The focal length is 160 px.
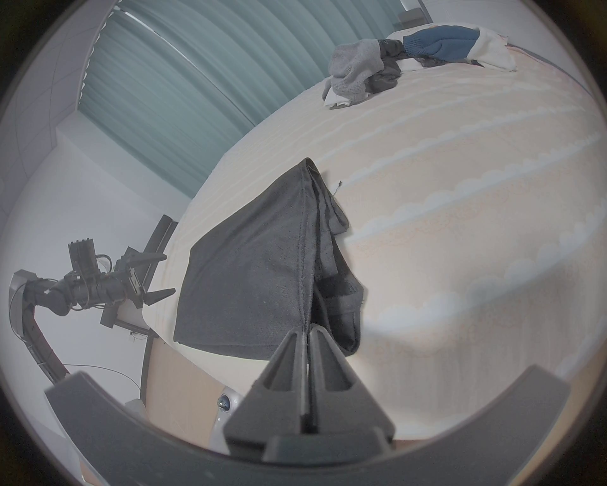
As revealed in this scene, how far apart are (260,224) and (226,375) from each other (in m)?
0.185

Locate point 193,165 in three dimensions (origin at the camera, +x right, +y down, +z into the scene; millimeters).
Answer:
(-1393, -990, 1724)

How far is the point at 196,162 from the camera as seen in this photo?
1691mm

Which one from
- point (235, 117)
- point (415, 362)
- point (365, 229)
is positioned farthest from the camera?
point (235, 117)

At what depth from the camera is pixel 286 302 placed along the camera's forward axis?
11.9 centimetres

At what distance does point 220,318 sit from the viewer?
0.160 meters

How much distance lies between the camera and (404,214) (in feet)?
0.390

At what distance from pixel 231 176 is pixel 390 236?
0.584 metres

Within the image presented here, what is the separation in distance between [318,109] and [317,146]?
27.0 cm

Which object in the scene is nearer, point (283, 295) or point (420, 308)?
point (420, 308)

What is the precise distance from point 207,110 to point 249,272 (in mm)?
1890

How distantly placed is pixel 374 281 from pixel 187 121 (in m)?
2.136

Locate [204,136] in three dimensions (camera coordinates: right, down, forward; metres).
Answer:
(-1.071, -1.156, 1.415)

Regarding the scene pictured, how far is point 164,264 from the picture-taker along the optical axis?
619mm

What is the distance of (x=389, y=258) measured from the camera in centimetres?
11.0

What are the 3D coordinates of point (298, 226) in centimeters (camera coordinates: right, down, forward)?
(-0.5, -1.6, 15.8)

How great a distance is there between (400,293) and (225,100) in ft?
6.131

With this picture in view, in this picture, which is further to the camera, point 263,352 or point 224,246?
point 224,246

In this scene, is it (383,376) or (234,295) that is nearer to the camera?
(383,376)

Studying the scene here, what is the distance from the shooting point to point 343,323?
0.102 metres

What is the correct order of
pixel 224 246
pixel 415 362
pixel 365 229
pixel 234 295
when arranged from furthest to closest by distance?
pixel 224 246, pixel 234 295, pixel 365 229, pixel 415 362

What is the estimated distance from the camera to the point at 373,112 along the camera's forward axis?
22.1cm

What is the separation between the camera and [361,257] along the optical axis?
0.125 meters
